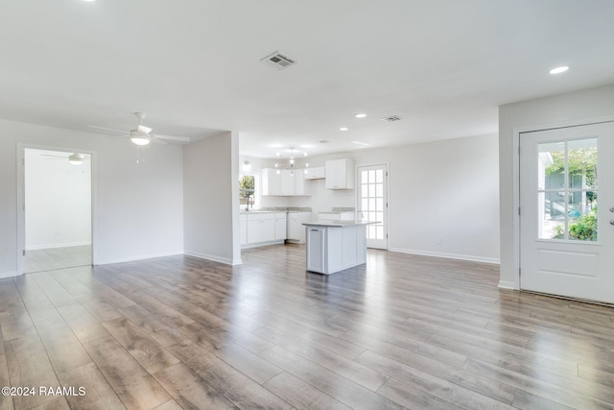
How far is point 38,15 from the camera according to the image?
6.63 feet

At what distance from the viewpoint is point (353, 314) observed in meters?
3.02

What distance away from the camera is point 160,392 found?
180cm

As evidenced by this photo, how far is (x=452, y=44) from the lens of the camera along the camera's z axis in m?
2.39

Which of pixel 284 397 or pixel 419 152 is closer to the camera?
pixel 284 397

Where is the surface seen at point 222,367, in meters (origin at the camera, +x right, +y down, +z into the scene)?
(-0.61, 1.17, 2.07)

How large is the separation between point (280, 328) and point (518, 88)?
12.3 ft

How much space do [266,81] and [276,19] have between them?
106 cm

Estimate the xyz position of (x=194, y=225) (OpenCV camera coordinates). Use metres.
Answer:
(-2.50, 0.45, 6.37)

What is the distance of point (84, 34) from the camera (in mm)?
2232

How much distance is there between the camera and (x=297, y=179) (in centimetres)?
859

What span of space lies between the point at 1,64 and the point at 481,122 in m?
6.14

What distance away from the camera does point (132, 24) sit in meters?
2.12

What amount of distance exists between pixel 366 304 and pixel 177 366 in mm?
2028

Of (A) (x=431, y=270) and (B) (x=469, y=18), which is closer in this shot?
(B) (x=469, y=18)

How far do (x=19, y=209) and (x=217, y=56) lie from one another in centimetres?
467

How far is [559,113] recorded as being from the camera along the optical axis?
354 centimetres

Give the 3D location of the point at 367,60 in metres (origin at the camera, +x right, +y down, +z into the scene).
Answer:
(0.57, -1.34, 2.68)

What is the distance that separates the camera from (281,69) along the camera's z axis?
2.83m

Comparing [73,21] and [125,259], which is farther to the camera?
[125,259]

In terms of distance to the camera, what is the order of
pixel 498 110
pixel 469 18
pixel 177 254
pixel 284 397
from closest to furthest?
pixel 284 397 < pixel 469 18 < pixel 498 110 < pixel 177 254

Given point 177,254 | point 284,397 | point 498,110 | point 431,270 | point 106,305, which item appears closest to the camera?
point 284,397

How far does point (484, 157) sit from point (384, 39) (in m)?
4.42
